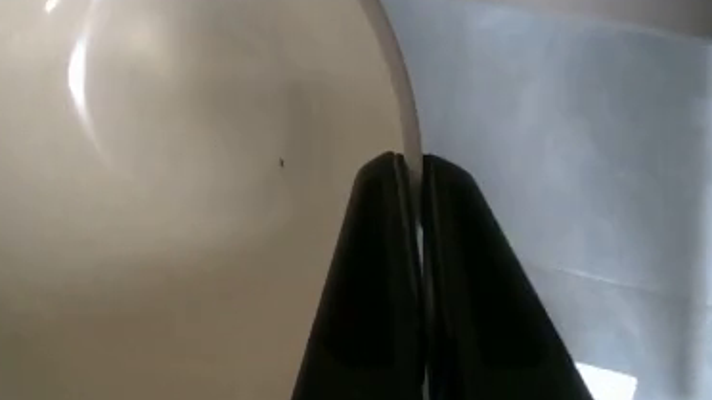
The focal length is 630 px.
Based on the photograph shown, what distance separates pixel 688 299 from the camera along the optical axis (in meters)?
0.669

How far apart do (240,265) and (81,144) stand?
6.1 centimetres

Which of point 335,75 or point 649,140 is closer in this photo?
point 335,75

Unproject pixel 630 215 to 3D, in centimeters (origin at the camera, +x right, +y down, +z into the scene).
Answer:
(29.7, 1.7, 67.3)

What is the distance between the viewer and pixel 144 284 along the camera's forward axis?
191 mm

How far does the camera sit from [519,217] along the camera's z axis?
69.4 cm

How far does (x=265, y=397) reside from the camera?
0.518 ft

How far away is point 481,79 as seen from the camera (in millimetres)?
688

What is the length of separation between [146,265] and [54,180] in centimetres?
3.7

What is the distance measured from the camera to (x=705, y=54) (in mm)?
645

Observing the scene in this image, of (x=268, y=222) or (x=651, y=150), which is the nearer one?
(x=268, y=222)

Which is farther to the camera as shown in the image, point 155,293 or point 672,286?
point 672,286

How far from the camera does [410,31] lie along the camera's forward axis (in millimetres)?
699

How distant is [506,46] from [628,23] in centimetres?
15.9

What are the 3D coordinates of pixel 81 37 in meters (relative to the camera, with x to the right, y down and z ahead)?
(-0.079, -0.047, 0.181)

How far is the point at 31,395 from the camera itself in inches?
6.64

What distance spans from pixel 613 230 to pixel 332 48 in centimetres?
60.1

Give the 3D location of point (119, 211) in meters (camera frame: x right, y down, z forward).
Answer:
(-0.073, 0.004, 0.195)

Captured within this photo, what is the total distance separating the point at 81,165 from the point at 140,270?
0.121 feet

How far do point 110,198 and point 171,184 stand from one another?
2.0 cm

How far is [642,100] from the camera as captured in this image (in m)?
0.661
